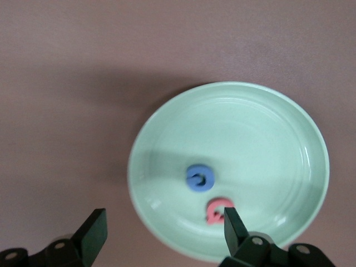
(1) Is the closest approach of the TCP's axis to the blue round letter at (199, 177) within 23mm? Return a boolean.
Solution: false
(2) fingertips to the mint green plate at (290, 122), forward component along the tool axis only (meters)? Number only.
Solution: 0.053
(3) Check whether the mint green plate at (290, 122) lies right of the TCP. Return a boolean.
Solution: true
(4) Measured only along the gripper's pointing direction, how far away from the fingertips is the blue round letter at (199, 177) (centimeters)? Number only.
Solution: 7.0
